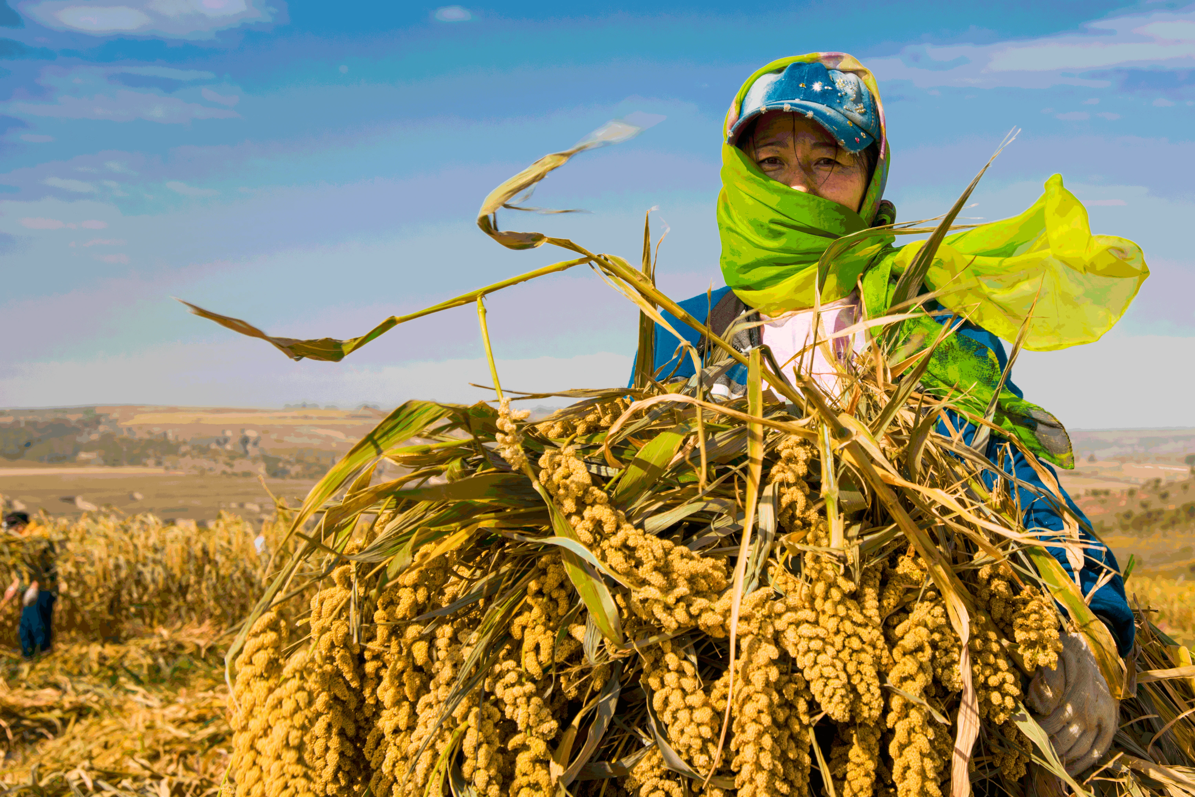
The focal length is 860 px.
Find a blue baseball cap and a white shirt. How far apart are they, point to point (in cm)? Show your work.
Blue baseball cap: at (815, 103), depth ~ 123.0 cm
White shirt: at (802, 337), depth ~ 128.9 cm
Difference across the image ~ 33.1 cm
Depth difference = 128.9 - 123.0 = 5.9 cm
Total distance = sqrt(difference across the image**2 + depth difference**2) = sqrt(33.1**2 + 5.9**2) = 33.6 cm
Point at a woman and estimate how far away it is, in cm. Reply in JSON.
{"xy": [978, 274], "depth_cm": 109.1}
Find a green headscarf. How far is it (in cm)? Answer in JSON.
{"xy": [958, 264], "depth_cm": 112.4}
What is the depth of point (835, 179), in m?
1.267
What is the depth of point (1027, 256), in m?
1.066
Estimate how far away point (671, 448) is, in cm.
72.8
